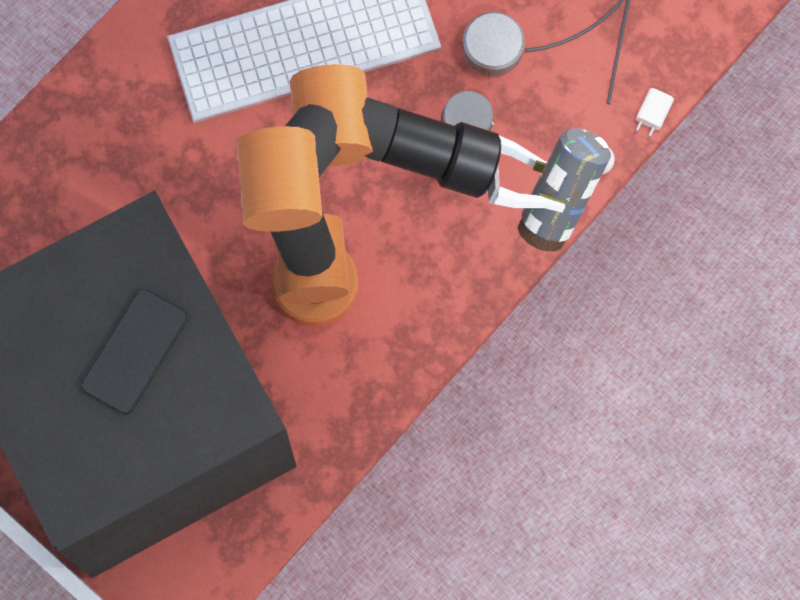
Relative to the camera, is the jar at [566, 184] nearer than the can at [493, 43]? Yes.
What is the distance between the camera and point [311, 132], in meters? 2.40 meters.
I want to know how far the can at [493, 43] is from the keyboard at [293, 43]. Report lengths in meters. 0.28 meters.
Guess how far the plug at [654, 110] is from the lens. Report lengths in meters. 2.92 meters.
